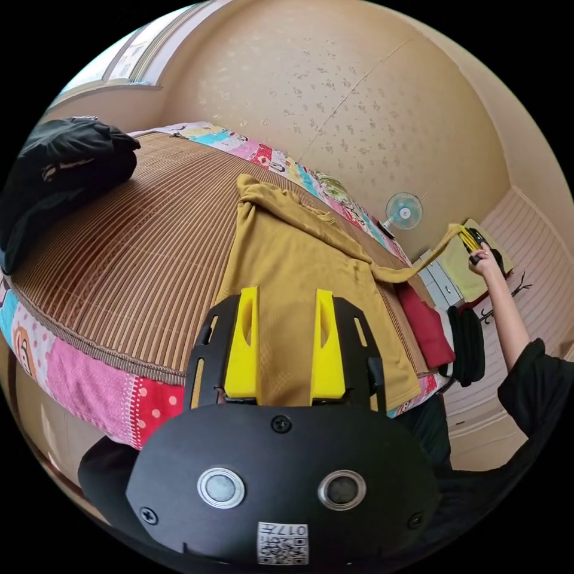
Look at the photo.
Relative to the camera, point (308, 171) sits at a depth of 1276 mm.
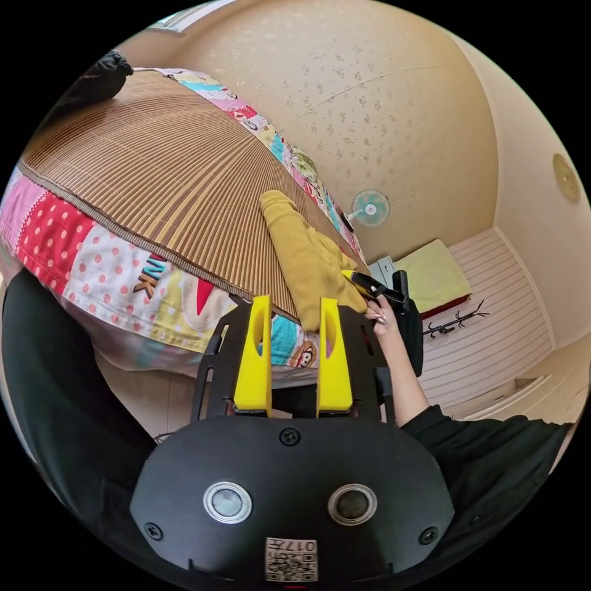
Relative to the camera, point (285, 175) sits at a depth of 729 mm.
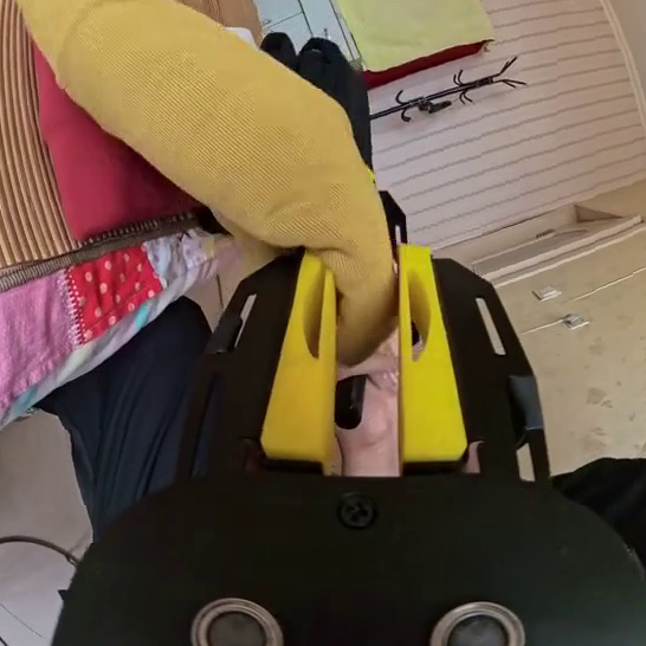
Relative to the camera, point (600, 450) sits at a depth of 626 mm.
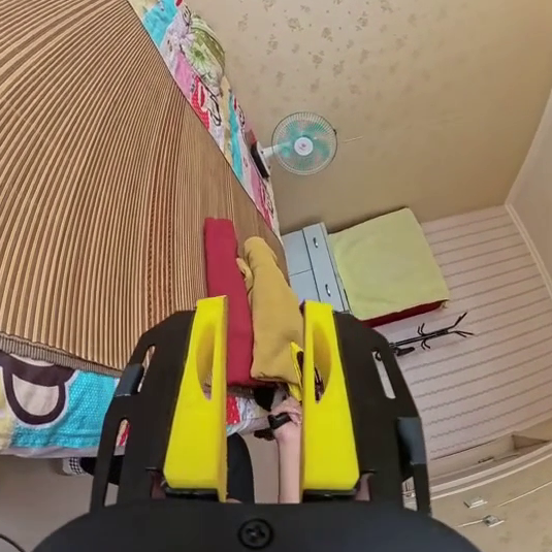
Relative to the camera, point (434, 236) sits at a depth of 3050 mm.
